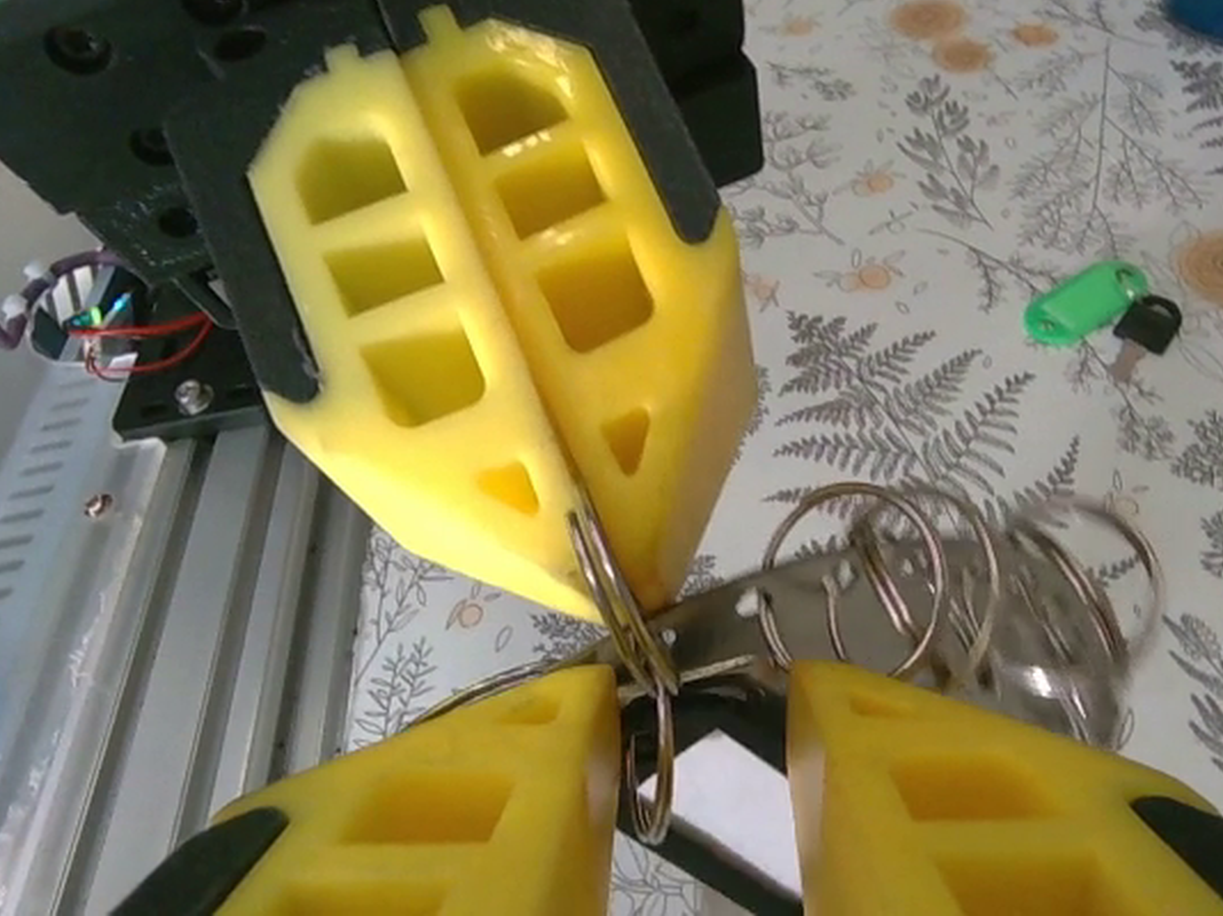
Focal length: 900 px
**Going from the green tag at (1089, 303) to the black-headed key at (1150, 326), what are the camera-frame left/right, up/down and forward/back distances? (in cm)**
1.8 right; 0.8 down; 0.9 back

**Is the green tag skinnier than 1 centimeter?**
nope

